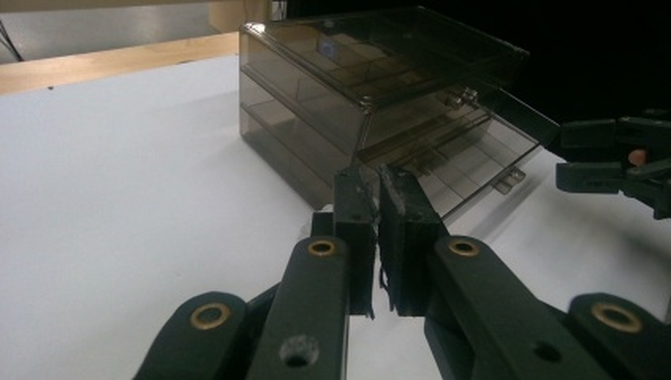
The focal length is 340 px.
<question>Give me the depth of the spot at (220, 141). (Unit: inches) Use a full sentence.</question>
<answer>The spot at (220, 141) has a depth from the camera of 12.2 inches.</answer>
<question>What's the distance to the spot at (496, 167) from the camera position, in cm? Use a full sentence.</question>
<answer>From where the picture was taken, the spot at (496, 167) is about 36.4 centimetres away.</answer>
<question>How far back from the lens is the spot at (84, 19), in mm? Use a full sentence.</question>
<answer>The range from the camera to the spot at (84, 19) is 1857 millimetres.</answer>
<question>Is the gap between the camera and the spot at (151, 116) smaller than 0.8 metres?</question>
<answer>yes</answer>
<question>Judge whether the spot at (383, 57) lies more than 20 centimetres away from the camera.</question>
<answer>yes</answer>
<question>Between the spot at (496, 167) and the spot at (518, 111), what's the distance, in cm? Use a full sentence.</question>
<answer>Measured point to point, the spot at (496, 167) and the spot at (518, 111) are 6.0 centimetres apart.</answer>
